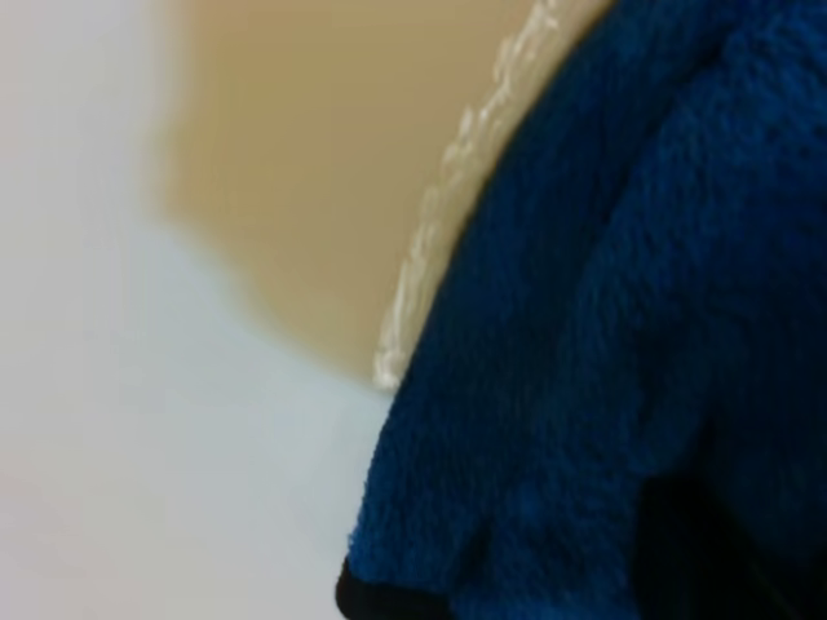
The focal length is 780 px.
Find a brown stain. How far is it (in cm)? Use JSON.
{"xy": [310, 169], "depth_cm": 12.0}
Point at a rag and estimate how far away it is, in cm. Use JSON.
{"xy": [606, 349], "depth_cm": 11.9}
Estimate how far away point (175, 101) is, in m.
0.120
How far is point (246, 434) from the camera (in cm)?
14.6
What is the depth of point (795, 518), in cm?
11.2
